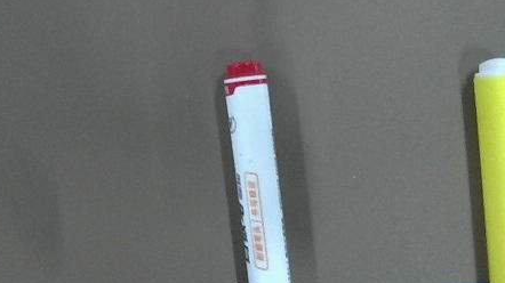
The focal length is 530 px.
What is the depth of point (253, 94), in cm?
18.4
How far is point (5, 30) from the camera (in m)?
0.20
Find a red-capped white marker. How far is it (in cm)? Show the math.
Location: (246, 83)
Edge pixels: (243, 214), (281, 209)
Span in the image = sqrt((281 - 243)^2 + (214 - 209)^2) = 38 px
True span ≈ 1.4 cm
Distance = focal length * true span / span in the image = 530 * 1.4 / 38 = 19.5 cm
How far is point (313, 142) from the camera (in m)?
0.20
